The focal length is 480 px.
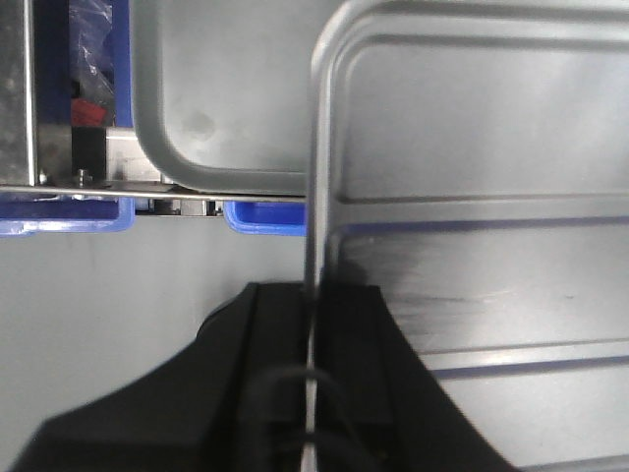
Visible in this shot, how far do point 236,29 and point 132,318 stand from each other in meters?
0.890

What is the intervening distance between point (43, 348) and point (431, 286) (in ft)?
3.830

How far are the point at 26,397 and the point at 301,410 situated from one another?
129.6 centimetres

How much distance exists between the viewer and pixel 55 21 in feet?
0.819

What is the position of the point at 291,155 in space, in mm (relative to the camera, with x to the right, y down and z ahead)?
(-6, -30, 253)

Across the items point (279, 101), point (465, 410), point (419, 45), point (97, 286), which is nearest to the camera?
point (419, 45)

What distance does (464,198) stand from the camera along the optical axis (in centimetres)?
12.9

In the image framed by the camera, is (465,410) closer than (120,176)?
Yes

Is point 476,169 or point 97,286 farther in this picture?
point 97,286

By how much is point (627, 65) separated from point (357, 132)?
74 mm

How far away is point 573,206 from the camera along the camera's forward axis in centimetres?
13.7

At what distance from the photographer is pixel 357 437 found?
61mm

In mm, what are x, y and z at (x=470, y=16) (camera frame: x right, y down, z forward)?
(39, -46, 114)

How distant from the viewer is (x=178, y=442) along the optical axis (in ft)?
0.190

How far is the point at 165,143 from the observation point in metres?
0.241

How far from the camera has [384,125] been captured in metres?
0.119

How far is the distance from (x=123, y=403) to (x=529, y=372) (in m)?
0.125

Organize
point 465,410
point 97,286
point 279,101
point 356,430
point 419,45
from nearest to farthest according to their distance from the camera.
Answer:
point 356,430 < point 419,45 < point 465,410 < point 279,101 < point 97,286

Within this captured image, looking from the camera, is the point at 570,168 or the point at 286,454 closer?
the point at 286,454

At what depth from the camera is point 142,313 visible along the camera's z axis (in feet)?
3.319

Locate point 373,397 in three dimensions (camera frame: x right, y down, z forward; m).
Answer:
(0.011, 0.028, 0.074)

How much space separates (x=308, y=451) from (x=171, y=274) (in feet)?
3.209

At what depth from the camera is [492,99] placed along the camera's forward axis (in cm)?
12.3
